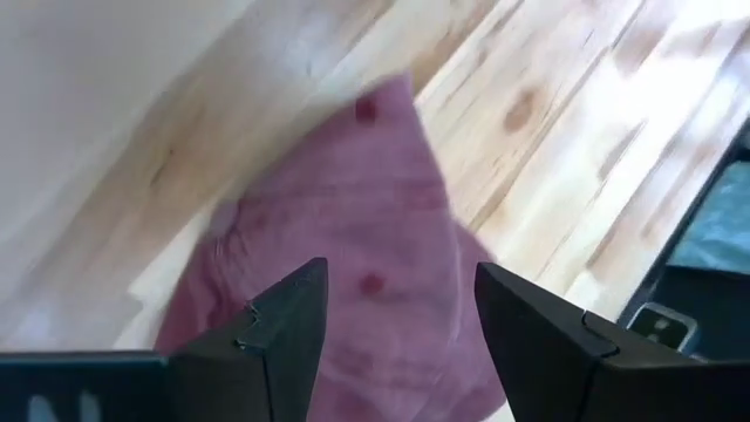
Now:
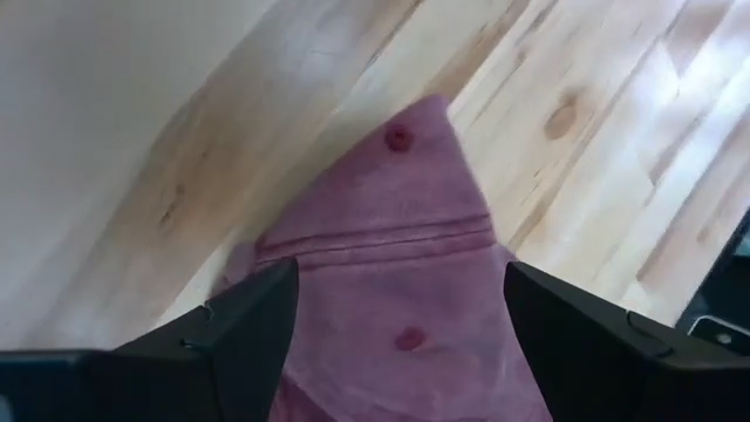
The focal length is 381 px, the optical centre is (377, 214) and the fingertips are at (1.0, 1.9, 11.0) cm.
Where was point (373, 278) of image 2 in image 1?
[342, 231]
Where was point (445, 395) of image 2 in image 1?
[403, 339]
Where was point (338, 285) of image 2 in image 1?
[311, 235]
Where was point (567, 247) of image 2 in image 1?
[523, 234]
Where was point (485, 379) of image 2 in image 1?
[439, 328]
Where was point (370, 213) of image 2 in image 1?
[341, 175]
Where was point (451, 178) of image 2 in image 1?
[412, 148]
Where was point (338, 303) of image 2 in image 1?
[307, 248]
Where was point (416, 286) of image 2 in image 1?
[377, 238]
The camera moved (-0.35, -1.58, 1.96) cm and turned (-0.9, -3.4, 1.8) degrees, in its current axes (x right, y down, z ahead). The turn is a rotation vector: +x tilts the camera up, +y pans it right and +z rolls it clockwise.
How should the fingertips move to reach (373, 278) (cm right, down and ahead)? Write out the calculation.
Same point in image 1: (342, 231)
Lens distortion: small
Without the rotation = (342, 231) rotated by (0.9, 3.4, -1.8) degrees = (365, 226)
Shift in y = 226 - 278 = -52 px
Pixels from centre = 226 - 214 = 12 px
Depth = (focal length * move down - pixels from centre * move ahead) / shift = (381 * (-1.58) - 12 * 1.96) / (-52) = (-601.98 - 23.52) / (-52) = -625.5 / (-52) = 12.0 cm
Right of the camera = (x - centre x) * depth / focal length = (373 - 377) * 12.0 / 381 = -0.1 cm
Down from the camera = (y - centre y) * depth / focal length = (278 - 214) * 12.0 / 381 = 2.0 cm
Offset = (right, down, depth) - fingertips = (-0.1, 2.0, 12.0) - (1.0, 1.9, 11.0) = (-1.1, 0.1, 1.0) cm
If I closed now, would that point be between the fingertips? maybe
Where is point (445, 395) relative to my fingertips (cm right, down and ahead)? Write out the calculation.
Same point in image 1: (403, 339)
Lens distortion: small
Without the rotation = (403, 339) rotated by (0.9, 3.4, -1.8) degrees = (429, 332)
Shift in y = 332 - 395 = -63 px
Pixels from centre = 332 - 214 = 118 px
Depth = (focal length * move down - pixels from centre * move ahead) / shift = (381 * (-1.58) - 118 * 1.96) / (-63) = (-601.98 - 231.28) / (-63) = -833.26 / (-63) = 13.2 cm
Right of the camera = (x - centre x) * depth / focal length = (445 - 377) * 13.2 / 381 = 2.4 cm
Down from the camera = (y - centre y) * depth / focal length = (395 - 214) * 13.2 / 381 = 6.3 cm
Offset = (right, down, depth) - fingertips = (2.4, 6.3, 13.2) - (1.0, 1.9, 11.0) = (1.4, 4.4, 2.2) cm
If I closed now, would that point be between the fingertips? no
